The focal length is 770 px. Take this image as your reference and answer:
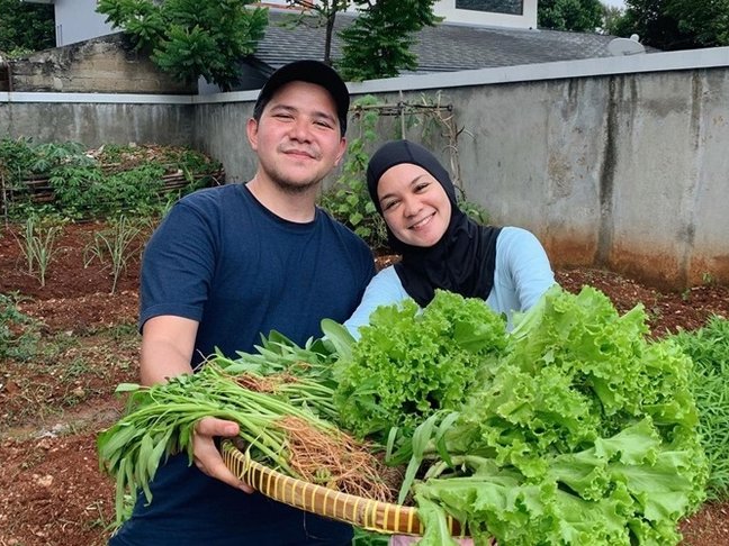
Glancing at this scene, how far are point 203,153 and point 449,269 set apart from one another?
1204cm

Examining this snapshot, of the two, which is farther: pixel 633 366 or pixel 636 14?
pixel 636 14

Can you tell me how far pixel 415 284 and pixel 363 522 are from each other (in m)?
1.11

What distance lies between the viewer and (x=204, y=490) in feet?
6.84

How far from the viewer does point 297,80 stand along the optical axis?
227 centimetres

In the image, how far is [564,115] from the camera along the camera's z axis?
7.20 m

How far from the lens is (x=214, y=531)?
2101mm

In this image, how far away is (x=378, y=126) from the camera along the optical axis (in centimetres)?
952

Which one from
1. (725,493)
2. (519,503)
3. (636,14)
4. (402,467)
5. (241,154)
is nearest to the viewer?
(519,503)

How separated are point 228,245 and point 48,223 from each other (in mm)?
9557

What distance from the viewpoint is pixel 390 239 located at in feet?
8.04

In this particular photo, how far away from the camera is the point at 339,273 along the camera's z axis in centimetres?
230

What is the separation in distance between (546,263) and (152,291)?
1.05 meters

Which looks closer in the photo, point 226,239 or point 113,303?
point 226,239

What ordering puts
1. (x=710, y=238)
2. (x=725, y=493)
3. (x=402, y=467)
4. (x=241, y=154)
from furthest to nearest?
(x=241, y=154) > (x=710, y=238) > (x=725, y=493) > (x=402, y=467)

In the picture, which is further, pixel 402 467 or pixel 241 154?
pixel 241 154

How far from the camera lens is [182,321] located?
6.34 feet

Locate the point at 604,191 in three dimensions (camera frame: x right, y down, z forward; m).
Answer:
(2.16, -0.73, 6.95)

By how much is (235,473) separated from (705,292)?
550 centimetres

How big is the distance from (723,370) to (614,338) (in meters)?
3.27

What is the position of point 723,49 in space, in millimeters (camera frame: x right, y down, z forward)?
(2759, -1714, 5933)

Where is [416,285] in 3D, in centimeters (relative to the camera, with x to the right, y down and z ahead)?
(16, 4, 232)

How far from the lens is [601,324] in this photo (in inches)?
58.7
